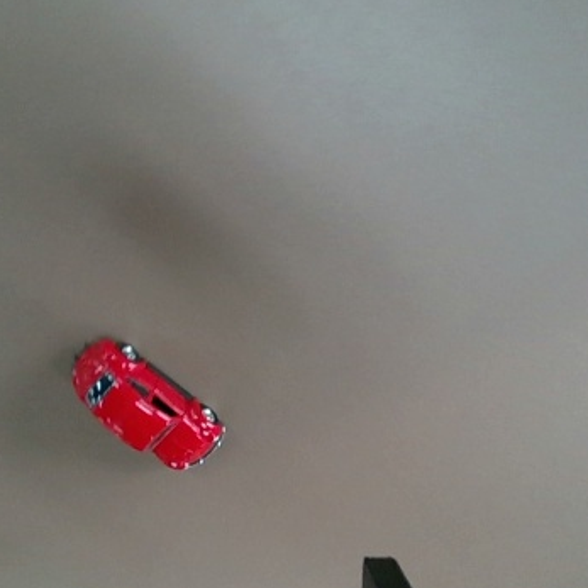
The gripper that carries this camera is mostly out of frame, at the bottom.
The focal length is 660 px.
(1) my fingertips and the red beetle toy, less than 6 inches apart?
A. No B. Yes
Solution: A. No
